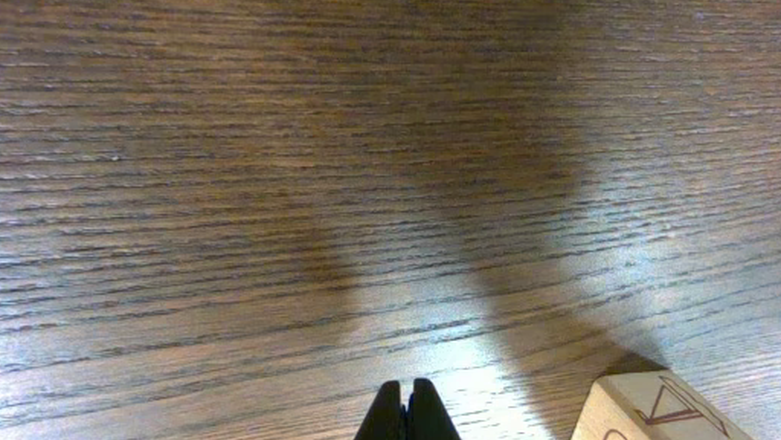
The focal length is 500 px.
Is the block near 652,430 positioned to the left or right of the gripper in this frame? It's right for the block near 652,430.
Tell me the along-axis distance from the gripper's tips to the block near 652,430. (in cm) 1.6 centimetres along the approach axis.
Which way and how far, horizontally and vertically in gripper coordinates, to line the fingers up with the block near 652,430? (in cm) It's 5.9 centimetres right and 2.4 centimetres down.
